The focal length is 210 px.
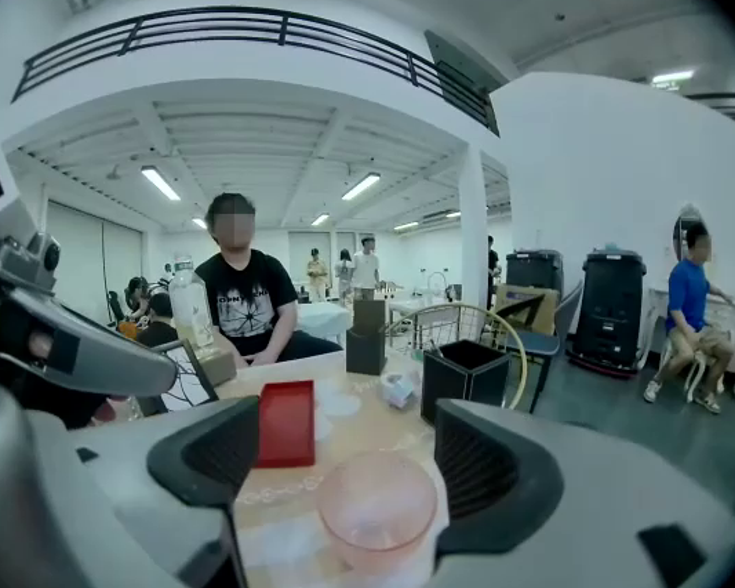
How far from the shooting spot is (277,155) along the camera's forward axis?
2.35 meters

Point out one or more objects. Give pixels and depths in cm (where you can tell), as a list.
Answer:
- cup (378, 500)
- tray (288, 423): 28.5 cm

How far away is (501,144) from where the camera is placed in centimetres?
251.1

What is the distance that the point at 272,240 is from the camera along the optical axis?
4.53 metres

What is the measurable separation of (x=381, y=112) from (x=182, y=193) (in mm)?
3498

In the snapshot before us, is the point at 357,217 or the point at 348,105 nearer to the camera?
the point at 348,105

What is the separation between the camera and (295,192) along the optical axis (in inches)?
130.96

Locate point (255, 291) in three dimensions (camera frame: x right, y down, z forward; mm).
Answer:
(-492, -9, 839)

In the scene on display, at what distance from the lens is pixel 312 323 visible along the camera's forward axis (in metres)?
1.98

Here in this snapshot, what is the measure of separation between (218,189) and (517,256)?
4.54m

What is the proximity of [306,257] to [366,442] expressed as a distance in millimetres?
4799

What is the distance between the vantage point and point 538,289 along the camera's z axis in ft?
5.38

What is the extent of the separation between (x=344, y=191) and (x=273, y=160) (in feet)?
5.36

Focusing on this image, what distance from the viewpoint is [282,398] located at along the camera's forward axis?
34.9 centimetres

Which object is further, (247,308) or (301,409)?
(247,308)

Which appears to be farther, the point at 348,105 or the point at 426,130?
the point at 426,130

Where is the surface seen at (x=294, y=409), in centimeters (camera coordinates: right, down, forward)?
(-12.4, 20.1, 32.0)

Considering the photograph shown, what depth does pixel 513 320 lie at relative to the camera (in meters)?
1.59
